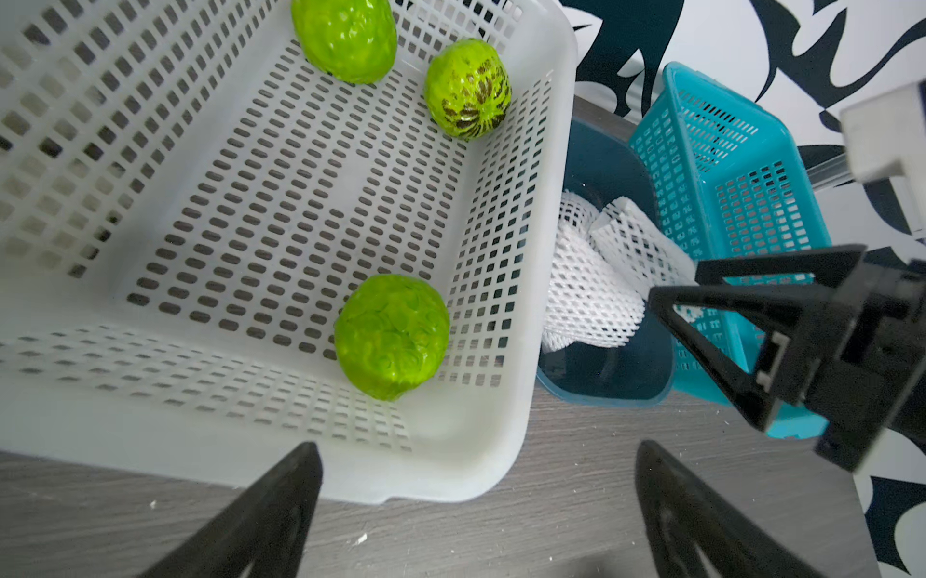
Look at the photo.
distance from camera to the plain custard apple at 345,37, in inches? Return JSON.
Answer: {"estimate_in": 9.2}
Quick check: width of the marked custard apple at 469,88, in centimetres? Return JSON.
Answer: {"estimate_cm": 7.1}
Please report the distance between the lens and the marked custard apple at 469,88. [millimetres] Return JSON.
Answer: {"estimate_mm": 259}
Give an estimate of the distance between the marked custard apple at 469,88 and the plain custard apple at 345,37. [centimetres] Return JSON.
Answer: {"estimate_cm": 9.6}
